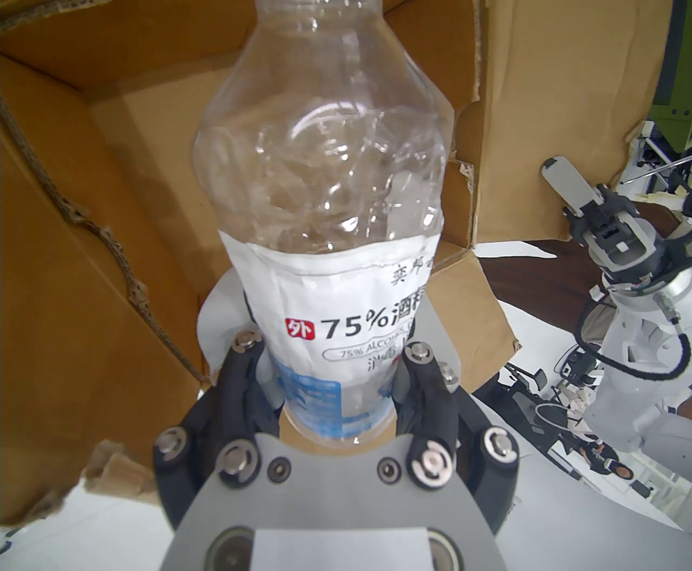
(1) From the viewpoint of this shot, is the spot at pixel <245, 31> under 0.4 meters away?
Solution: Yes.
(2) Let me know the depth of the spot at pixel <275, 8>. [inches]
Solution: That's 2.2 inches.
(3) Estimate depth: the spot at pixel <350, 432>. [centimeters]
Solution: Roughly 10.9 centimeters.
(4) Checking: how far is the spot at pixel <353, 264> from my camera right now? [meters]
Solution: Somewhere near 0.063 meters.
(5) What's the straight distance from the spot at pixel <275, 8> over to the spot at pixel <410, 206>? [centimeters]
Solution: That's roughly 5.6 centimeters.
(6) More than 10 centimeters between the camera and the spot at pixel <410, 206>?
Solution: No.
